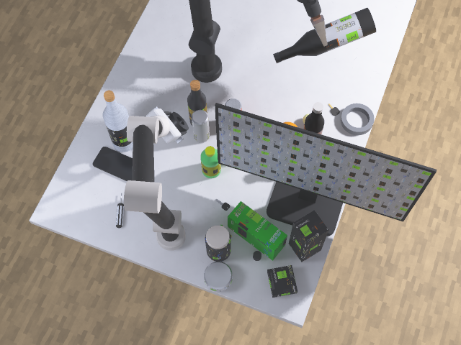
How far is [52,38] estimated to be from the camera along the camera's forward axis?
3.27m

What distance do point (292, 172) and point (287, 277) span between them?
0.32 meters

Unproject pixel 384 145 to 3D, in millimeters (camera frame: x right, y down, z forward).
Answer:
(686, -120, 3022)

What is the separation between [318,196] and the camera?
2.13 m

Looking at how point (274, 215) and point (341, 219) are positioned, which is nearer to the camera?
point (274, 215)

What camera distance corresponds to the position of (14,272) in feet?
9.16

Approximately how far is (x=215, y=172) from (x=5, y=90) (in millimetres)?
1475

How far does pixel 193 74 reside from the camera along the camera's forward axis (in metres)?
2.31

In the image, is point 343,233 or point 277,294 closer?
point 277,294

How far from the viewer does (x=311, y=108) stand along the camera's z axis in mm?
2271

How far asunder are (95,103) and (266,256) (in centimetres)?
78.1

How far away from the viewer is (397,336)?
2.68m

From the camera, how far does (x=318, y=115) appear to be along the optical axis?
6.655 ft

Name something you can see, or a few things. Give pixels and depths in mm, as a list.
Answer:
- bottle (210,162): 2072 mm
- box (256,231): 1993 mm

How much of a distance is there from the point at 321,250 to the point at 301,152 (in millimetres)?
392

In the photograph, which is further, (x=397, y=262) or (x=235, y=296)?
(x=397, y=262)

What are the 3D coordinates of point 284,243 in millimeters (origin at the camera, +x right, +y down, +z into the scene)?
(161, 213, 2030)

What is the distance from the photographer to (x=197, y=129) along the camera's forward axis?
2136 millimetres
